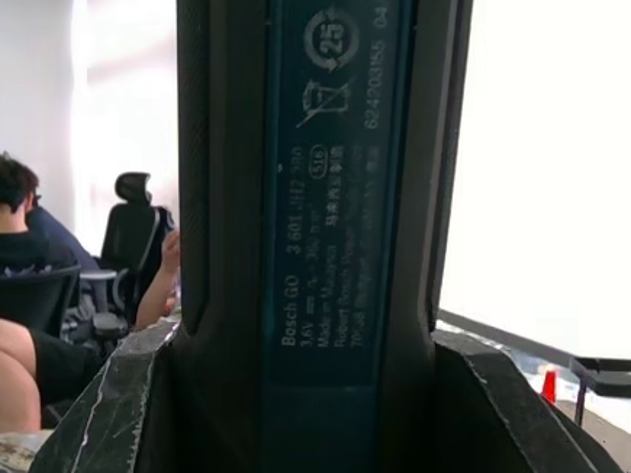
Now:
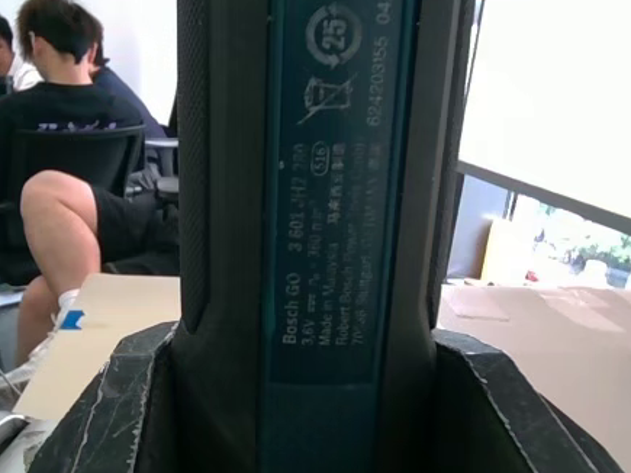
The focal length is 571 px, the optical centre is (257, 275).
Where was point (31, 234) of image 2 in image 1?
out of view
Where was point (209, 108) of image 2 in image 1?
on the gripper
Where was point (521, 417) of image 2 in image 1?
on the gripper
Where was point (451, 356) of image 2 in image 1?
on the gripper
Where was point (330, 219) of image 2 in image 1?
moved
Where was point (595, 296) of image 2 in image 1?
hidden
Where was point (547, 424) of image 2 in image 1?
on the gripper
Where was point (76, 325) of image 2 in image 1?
out of view
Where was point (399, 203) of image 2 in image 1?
on the gripper
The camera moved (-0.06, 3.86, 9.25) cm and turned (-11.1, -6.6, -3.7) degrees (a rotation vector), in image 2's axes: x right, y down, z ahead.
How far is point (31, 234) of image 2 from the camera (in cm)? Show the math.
In image 1: out of view, so can't triangulate
Depth by eye ~ 121.9 cm
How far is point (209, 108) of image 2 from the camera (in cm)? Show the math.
In image 1: it moves with the camera, so can't triangulate
Depth by eye ~ 6.4 cm
